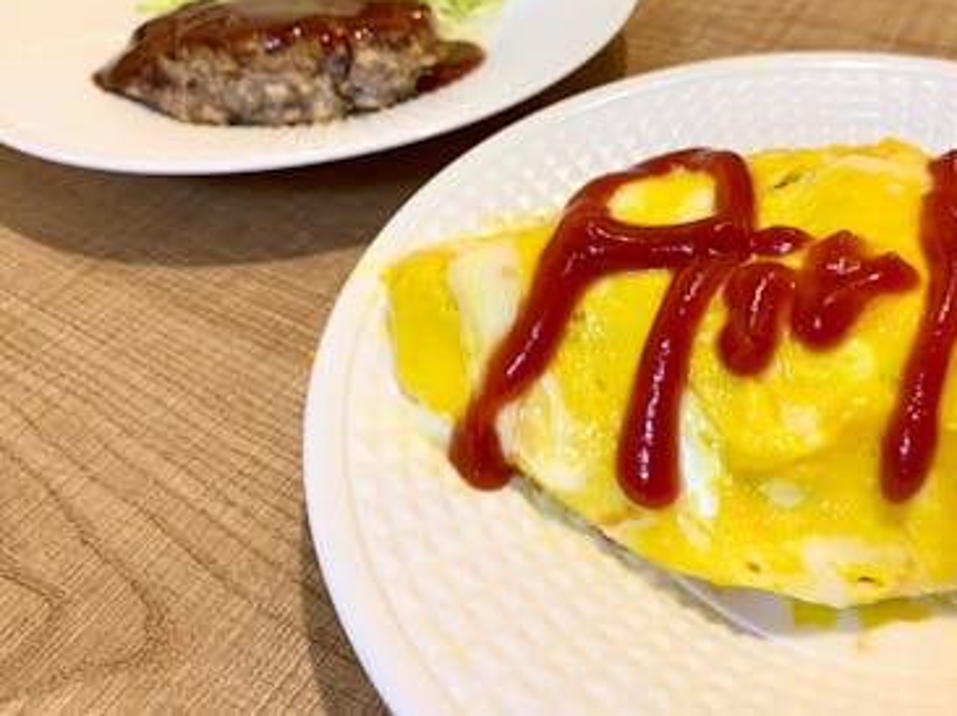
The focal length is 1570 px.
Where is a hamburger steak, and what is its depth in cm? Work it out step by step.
Location: (286, 56)
Endpoints: (95, 74), (474, 45)
Size in the image = √((474 - 95)² + (74 - 45)²) = 380 px
Real size ≈ 11.8 cm
Distance from the camera = focal length · real size / size in the image = 1570 · 11.8 / 380 = 48.8 cm
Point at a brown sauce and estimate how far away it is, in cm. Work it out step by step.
Location: (288, 27)
Endpoints: (95, 74), (479, 48)
Size in the image = √((479 - 95)² + (74 - 48)²) = 385 px
Real size ≈ 12.1 cm
Distance from the camera = focal length · real size / size in the image = 1570 · 12.1 / 385 = 49.3 cm
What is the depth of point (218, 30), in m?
0.487
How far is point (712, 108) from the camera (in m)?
0.448
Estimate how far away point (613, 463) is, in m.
0.353
